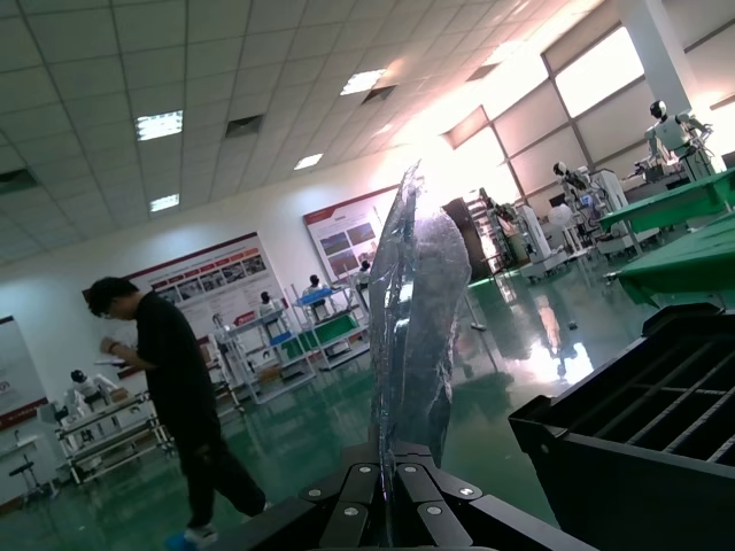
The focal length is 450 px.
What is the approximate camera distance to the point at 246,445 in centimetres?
476.8

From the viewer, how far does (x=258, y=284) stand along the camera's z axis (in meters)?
7.984

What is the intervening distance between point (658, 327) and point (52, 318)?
8.383m

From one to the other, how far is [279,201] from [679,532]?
8476mm

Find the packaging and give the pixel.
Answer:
[414,311]

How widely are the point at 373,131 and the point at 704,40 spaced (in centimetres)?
495.8

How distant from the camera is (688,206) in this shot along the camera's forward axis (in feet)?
13.818

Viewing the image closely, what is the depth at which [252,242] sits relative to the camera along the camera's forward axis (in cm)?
815.3

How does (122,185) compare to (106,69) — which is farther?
(122,185)

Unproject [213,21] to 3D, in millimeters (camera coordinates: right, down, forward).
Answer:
(-1345, -2242, 3962)

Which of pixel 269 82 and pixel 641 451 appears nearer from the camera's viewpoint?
pixel 641 451

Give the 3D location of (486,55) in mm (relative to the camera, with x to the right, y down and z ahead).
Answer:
(1897, -3394, 6965)

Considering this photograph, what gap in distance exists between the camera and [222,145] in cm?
631.5

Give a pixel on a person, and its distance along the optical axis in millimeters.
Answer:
(173,392), 2745 millimeters

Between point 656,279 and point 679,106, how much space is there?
5.773 meters

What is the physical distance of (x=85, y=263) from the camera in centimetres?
740.5

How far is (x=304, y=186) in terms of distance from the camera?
869.4 cm

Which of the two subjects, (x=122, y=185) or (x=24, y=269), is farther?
(x=24, y=269)

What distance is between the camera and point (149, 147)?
5.585 m
